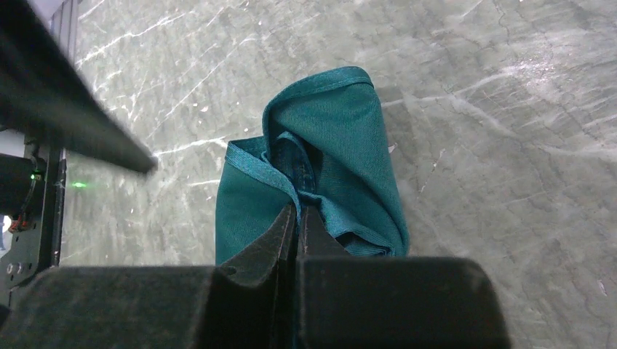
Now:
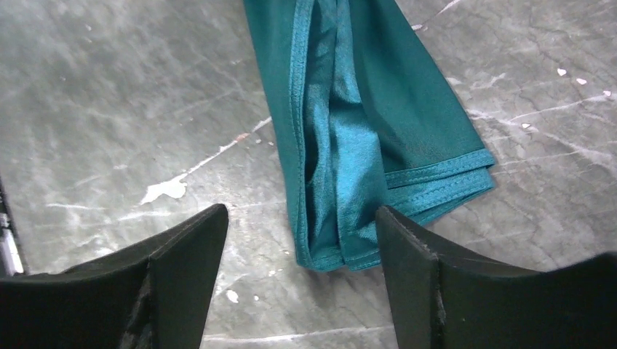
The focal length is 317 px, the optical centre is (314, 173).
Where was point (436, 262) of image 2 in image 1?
on the gripper
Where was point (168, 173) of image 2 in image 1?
out of view
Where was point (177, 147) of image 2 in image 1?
out of view
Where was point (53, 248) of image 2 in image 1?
out of view
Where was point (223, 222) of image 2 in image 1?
on the gripper
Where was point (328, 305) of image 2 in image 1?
out of view
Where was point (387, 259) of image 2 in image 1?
on the gripper
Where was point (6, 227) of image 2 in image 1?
out of view
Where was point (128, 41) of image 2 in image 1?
[152, 241]
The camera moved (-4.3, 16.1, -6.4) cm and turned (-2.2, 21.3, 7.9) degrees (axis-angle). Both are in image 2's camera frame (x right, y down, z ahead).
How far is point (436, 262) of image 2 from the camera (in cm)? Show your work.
In image 1: it moves with the camera, so can't triangulate
Estimated depth ≈ 7.6 cm
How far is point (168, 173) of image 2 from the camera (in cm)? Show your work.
In image 1: out of view, so can't triangulate
Estimated depth ≈ 21.2 cm
